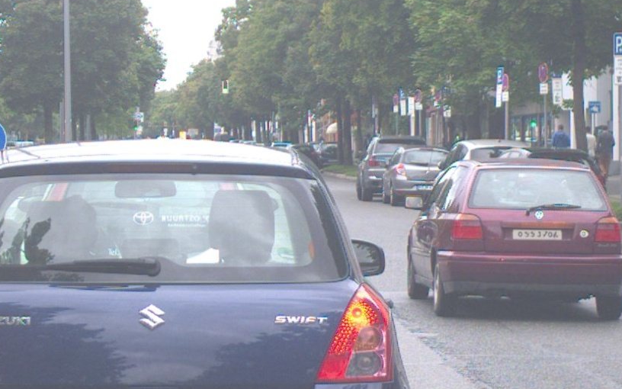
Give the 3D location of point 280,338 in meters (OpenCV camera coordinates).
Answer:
(-0.09, 0.43, 7.89)

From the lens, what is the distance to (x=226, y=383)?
25.9ft

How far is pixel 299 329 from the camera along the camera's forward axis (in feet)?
26.2

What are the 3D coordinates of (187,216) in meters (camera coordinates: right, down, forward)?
(-0.37, 0.07, 7.91)

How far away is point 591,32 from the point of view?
2098 inches

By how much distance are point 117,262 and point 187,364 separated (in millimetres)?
402

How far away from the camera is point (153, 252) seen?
8290 mm

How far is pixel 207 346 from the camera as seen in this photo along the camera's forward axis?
311 inches

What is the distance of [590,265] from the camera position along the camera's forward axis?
71.4 feet

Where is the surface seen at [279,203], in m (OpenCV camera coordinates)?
(-0.11, 0.03, 8.80)

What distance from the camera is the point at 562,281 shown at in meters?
21.8

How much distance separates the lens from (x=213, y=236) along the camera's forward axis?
8102mm

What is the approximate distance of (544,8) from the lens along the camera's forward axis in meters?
52.5
